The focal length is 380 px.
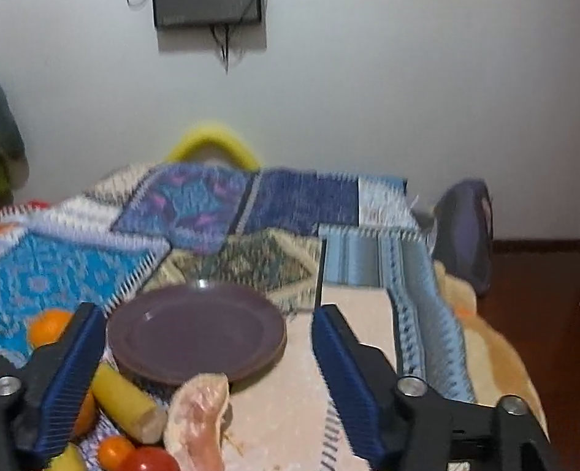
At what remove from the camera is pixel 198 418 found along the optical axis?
0.914ft

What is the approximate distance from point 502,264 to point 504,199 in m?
0.316

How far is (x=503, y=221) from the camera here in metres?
1.643

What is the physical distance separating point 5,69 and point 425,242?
1.749 meters

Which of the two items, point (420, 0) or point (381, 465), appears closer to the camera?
point (381, 465)

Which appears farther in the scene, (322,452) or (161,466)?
(322,452)

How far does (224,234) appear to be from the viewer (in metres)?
0.627

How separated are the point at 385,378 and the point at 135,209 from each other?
617mm

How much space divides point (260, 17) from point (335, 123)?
489 millimetres

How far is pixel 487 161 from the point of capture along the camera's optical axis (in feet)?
4.922

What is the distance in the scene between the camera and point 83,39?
1207mm

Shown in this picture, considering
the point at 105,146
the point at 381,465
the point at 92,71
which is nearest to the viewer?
the point at 381,465

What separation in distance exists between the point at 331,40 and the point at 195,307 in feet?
3.906

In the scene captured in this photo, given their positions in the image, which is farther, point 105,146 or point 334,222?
point 105,146

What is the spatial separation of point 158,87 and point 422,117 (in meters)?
1.052

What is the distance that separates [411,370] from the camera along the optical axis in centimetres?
37.1

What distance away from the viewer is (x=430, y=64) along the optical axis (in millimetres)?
1312

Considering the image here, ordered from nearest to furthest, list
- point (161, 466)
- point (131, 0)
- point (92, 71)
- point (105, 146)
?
point (161, 466)
point (131, 0)
point (92, 71)
point (105, 146)

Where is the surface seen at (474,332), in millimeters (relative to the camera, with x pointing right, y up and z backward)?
(232, -118, -418)

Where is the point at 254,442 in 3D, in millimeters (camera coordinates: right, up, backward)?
(-23, -179, -293)

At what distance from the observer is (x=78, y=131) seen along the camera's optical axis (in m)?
1.385

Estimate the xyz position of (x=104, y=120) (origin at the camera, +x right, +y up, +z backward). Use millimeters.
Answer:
(-749, 477, -1375)

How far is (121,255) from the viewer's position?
0.538m
